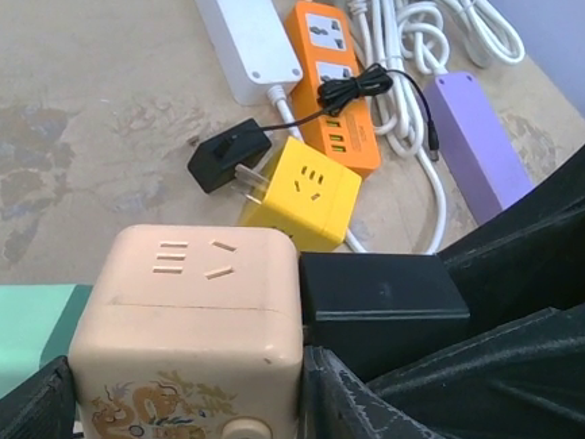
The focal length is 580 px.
Which gripper side, left or right, should face away from the orange power strip at (316,23) for a sideways push, as the camera sees it?
Answer: Left
If this photo were flipped left-to-right, would the orange power strip at (316,23) be to the left or right of the green block at (18,327)?
Answer: Left
After turning the picture upside down, would the black plug at (237,147) end up nearer the bottom edge than the green block at (18,327)?
Answer: Yes
If the image were spun half a turn in its own plane, would the green block at (18,327) lie to the left or right of the black plug at (237,147)?
Answer: Right
In a depth map coloured red for near and blue for far, would the green block at (18,327) be bluer than the orange power strip at (316,23)?
Answer: No
